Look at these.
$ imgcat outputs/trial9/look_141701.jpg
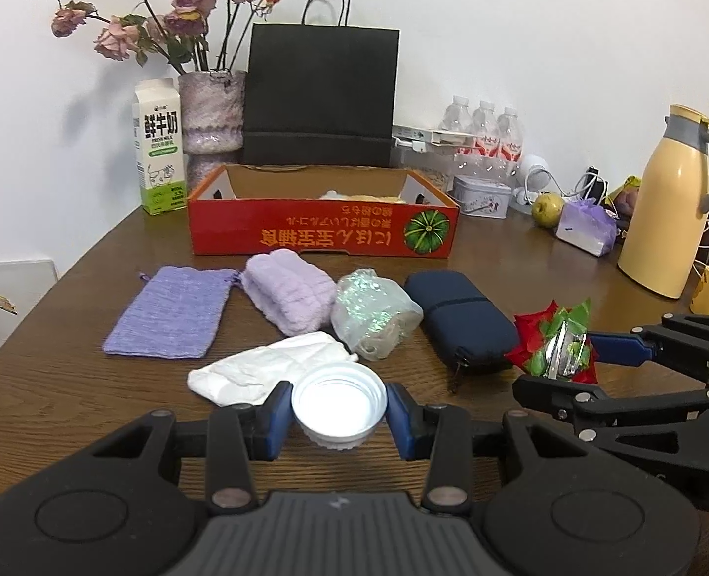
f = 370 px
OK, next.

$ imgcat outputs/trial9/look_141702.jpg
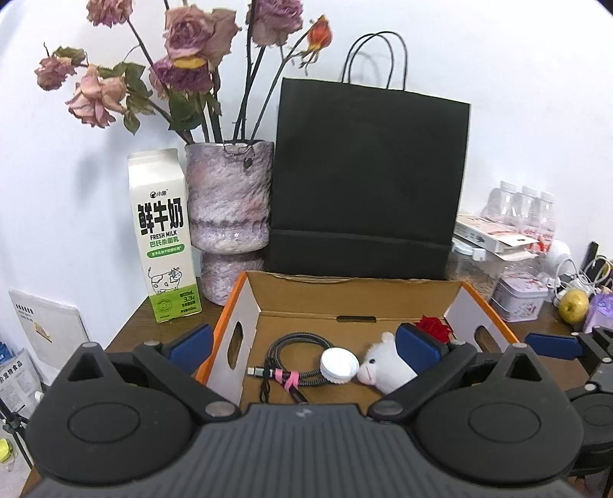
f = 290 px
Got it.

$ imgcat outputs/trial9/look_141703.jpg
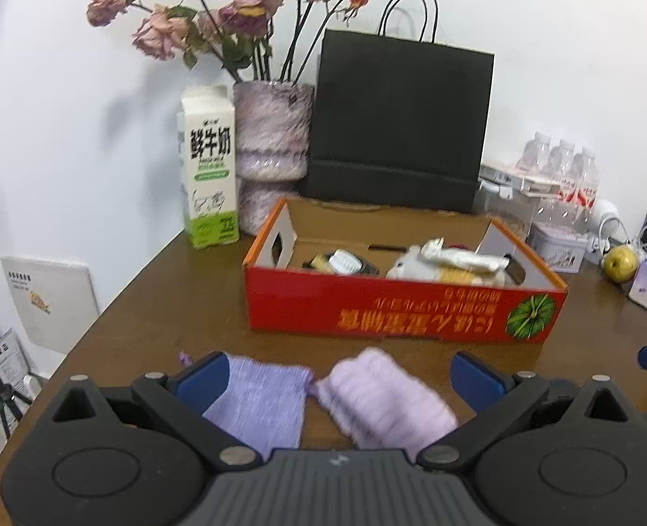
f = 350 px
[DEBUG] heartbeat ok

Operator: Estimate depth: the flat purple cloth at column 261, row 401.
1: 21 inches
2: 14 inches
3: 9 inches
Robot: 3: 9 inches
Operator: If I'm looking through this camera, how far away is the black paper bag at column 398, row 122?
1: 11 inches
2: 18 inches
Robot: 2: 18 inches
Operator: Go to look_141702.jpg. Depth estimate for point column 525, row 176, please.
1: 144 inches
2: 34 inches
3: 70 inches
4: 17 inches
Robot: 4: 17 inches
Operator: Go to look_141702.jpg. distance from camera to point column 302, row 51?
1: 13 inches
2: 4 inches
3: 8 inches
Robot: 3: 8 inches
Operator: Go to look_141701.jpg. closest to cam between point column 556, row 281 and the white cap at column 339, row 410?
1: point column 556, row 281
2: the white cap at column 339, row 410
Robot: 2: the white cap at column 339, row 410
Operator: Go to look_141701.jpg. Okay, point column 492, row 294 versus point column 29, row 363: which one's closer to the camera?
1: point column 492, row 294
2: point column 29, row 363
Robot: 2: point column 29, row 363
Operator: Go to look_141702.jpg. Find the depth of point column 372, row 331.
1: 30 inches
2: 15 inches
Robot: 2: 15 inches
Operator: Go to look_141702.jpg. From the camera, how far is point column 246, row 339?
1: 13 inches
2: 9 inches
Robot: 1: 13 inches
